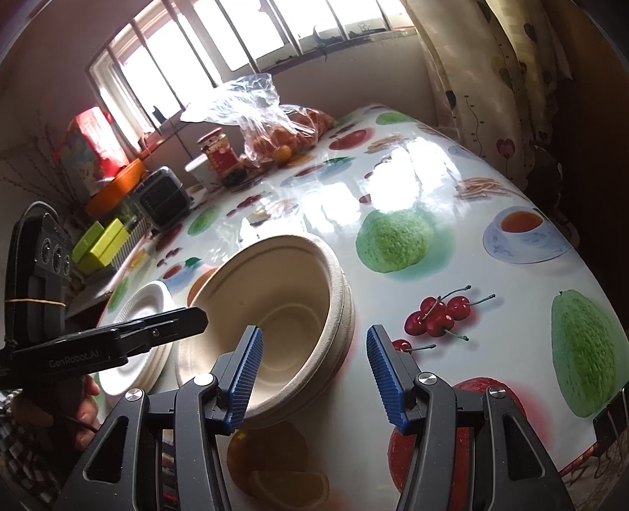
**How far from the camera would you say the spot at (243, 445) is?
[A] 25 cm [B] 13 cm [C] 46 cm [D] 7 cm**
[B]

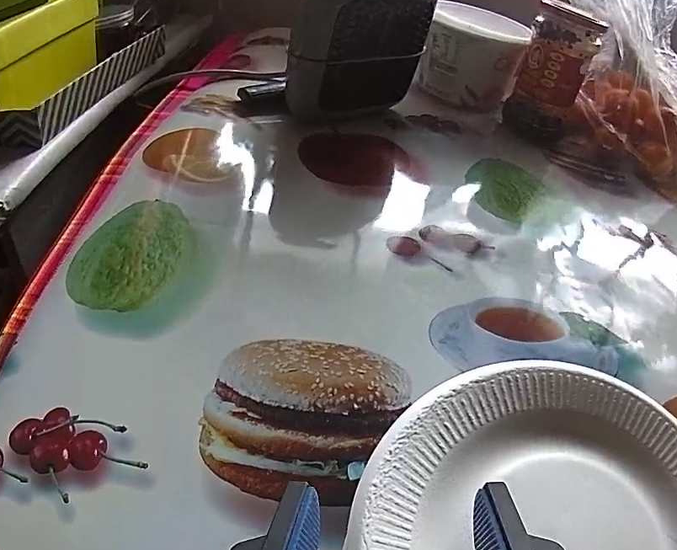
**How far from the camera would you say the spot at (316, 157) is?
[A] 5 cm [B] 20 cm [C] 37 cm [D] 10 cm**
[C]

